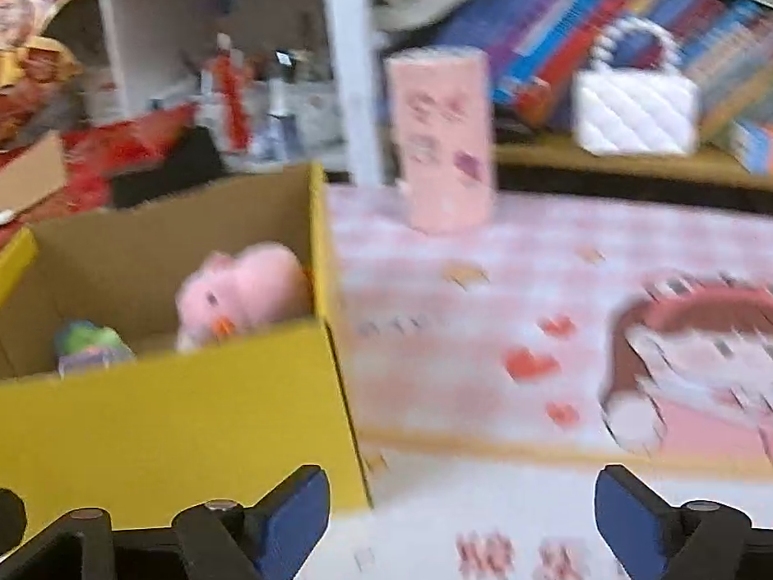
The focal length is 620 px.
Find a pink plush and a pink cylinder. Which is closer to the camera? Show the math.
Pink plush: pixel (254, 290), depth ≈ 30.5 cm
Pink cylinder: pixel (441, 111), depth ≈ 49.5 cm
Comparison: 30.5 < 49.5
Closer to the camera: pink plush
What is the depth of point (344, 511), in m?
0.303
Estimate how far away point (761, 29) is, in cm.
54.3
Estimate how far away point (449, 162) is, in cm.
52.1
